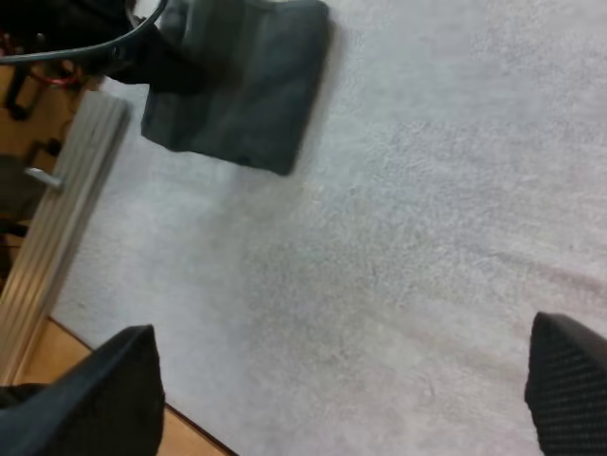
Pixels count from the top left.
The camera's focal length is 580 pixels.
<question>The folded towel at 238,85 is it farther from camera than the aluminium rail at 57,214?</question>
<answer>No.</answer>
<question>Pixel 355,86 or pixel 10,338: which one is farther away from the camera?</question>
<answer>Pixel 10,338.</answer>
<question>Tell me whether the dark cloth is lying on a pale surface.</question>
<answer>Yes, the dark cloth is lying on a pale surface.</answer>
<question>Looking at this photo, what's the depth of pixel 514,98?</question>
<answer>40.8 cm.</answer>
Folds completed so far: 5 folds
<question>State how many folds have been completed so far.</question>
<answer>5 folds have been completed so far.</answer>
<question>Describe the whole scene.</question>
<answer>A dark piece of cloth lies on a mottled pale grey surface, with a black mechanical part and a cable reaching over it at the upper left. A grooved metal rail runs along the left edge, and dark gripper fingers show at the two bottom corners.</answer>
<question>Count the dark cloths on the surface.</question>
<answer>There is one dark cloth on the surface.</answer>
